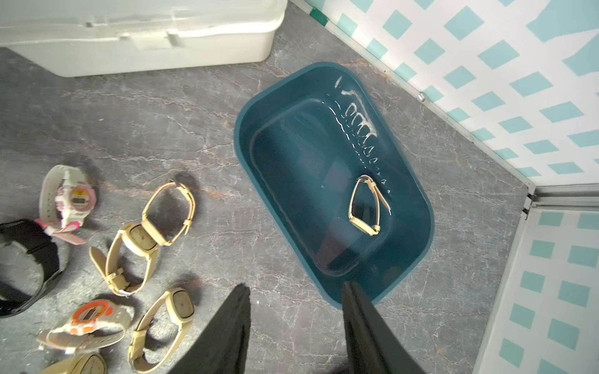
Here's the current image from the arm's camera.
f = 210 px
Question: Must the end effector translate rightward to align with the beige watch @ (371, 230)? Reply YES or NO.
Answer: YES

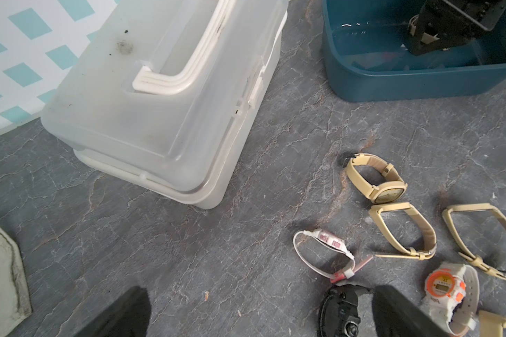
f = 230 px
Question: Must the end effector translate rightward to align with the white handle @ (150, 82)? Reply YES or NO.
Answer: NO

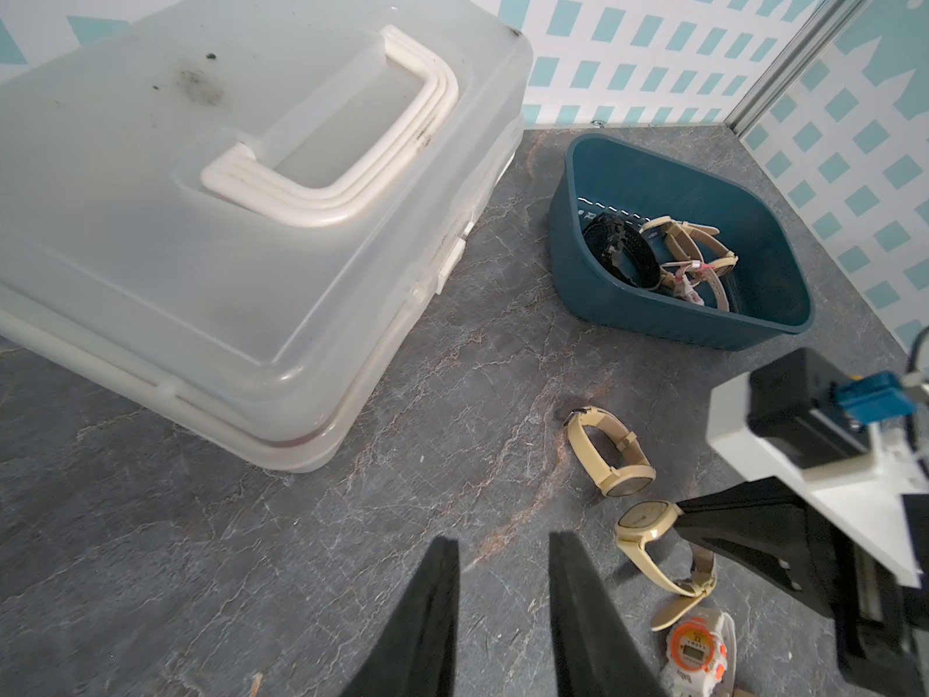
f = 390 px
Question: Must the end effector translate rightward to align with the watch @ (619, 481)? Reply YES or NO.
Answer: YES

